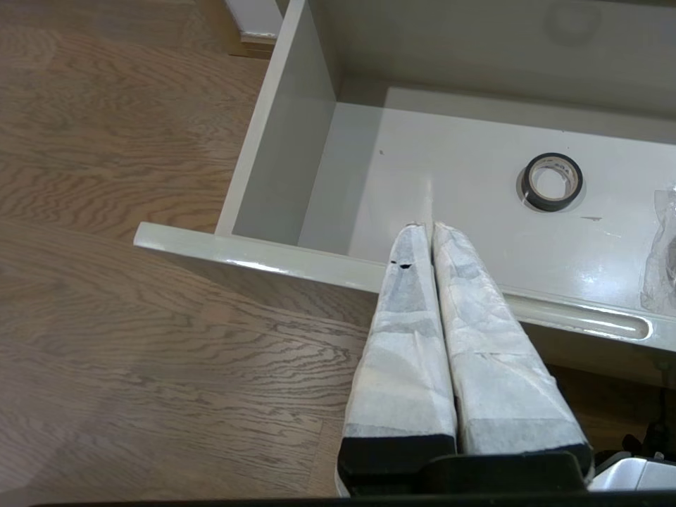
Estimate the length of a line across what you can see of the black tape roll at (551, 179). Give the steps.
Real size ≈ 7.0 cm
Edge pixels: (529, 203), (572, 159)
Size in pixels = √((572 − 529)² + (203 − 159)²) = 62 px
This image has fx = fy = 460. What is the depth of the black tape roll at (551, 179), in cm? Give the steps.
Distance = focal length × real size ÷ size in pixels = 460 × 7.0 ÷ 62 = 51.9 cm
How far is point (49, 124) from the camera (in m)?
1.13
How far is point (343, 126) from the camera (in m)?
0.57
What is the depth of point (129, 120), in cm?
109.6
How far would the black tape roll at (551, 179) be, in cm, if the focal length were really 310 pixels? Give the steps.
Distance = focal length × real size ÷ size in pixels = 310 × 7.0 ÷ 62 = 35.0 cm
